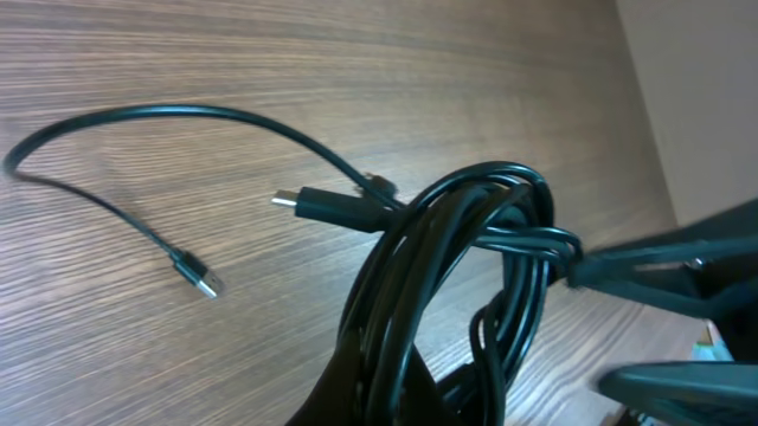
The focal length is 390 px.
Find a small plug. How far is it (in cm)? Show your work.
Pixel: (193, 270)
Edge pixels: (175, 254), (219, 293)
Size in the image = √((219 - 175)² + (293 - 254)²) = 59 px
True size ≈ 3.4 cm
Depth = focal length × true size / size in the image = 390 × 3.4 / 59 = 22.5 cm
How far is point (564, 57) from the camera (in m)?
0.580
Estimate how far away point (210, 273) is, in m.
0.234
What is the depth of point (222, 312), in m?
0.234
